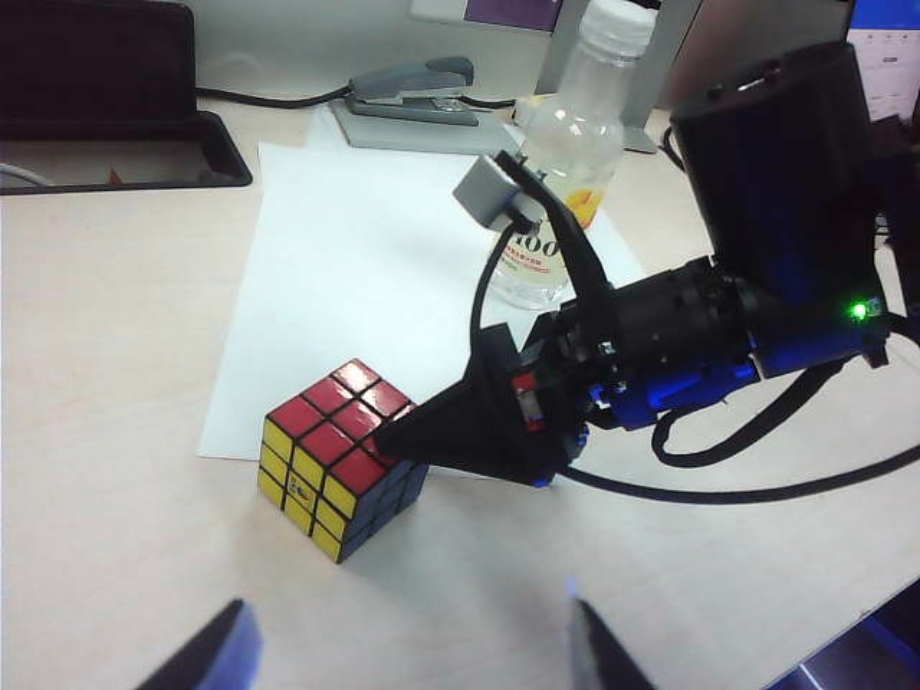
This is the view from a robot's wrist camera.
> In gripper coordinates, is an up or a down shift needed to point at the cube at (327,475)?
The gripper should go down.
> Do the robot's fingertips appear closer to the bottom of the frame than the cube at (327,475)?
Yes.
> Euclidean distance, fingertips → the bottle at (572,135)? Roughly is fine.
About 14in straight-line.
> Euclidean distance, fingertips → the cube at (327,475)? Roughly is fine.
About 7in straight-line.
